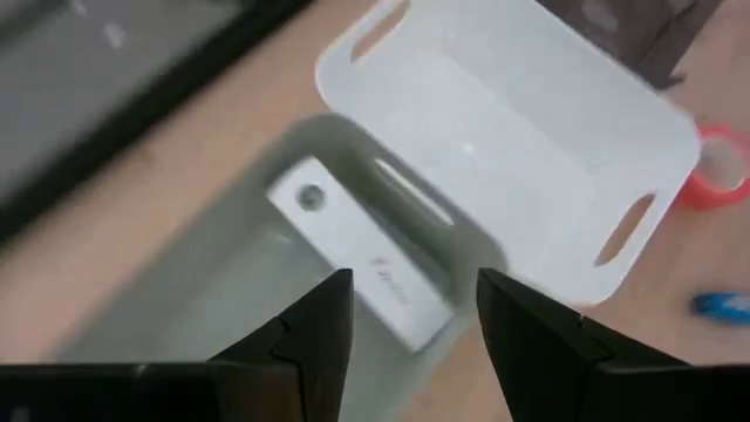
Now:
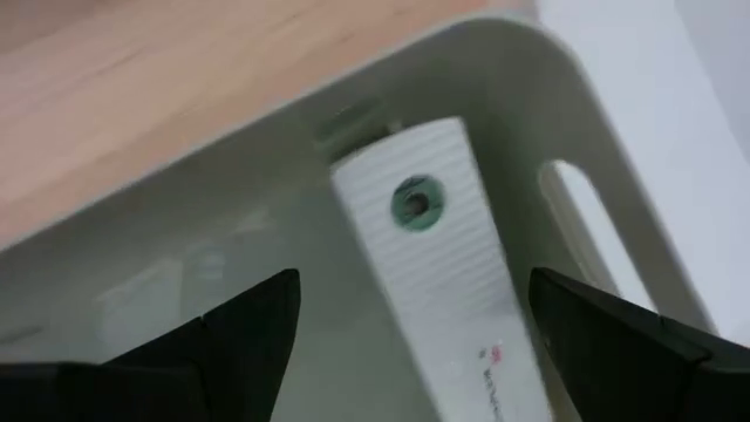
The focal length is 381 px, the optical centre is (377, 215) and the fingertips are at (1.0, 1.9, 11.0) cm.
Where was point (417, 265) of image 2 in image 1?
[323, 226]
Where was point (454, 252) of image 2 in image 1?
[339, 215]
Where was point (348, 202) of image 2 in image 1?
[279, 206]
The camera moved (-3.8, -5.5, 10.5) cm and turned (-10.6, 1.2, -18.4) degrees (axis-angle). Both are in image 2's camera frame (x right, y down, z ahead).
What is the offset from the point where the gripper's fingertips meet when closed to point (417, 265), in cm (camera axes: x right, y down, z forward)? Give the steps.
Same point in image 1: (323, 226)
Lens distortion: small
With the camera's turn undone = (323, 226) rotated by (10.6, -1.2, 18.4) degrees = (325, 137)
Disparity in y = 137 − 265 = -128 px
Pixels from centre = 137 − 215 = -78 px
Depth = (focal length × move down − pixels from centre × move ahead) / disparity = (381 × (-5.5) − (-78) × 10.5) / (-128) = (-2095.5 − (-819)) / (-128) = -1276.5 / (-128) = 10.0 cm
Right of the camera = (x − centre x) × depth / focal length = (417 − 377) × 10.0 / 381 = 1.0 cm
Down from the camera = (y − centre y) × depth / focal length = (265 − 215) × 10.0 / 381 = 1.3 cm
Offset = (right, down, depth) − fingertips = (1.0, 1.3, 10.0) − (1.0, 1.9, 11.0) = (0.0, -0.6, -1.0) cm
Is that point where the fingertips would close? yes
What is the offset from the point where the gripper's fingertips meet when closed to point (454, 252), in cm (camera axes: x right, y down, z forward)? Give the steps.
Same point in image 1: (339, 215)
Lens distortion: small
With the camera's turn undone = (339, 215) rotated by (10.6, -1.2, 18.4) degrees = (344, 131)
Disparity in y = 131 − 252 = -121 px
Pixels from centre = 131 − 215 = -84 px
Depth = (focal length × move down − pixels from centre × move ahead) / disparity = (381 × (-5.5) − (-84) × 10.5) / (-121) = (-2095.5 − (-882)) / (-121) = -1213.5 / (-121) = 10.0 cm
Right of the camera = (x − centre x) × depth / focal length = (454 − 377) × 10.0 / 381 = 2.0 cm
Down from the camera = (y − centre y) × depth / focal length = (252 − 215) × 10.0 / 381 = 1.0 cm
Offset = (right, down, depth) − fingertips = (2.0, 1.0, 10.0) − (1.0, 1.9, 11.0) = (1.0, -0.9, -1.0) cm
Is that point where the fingertips would close? maybe
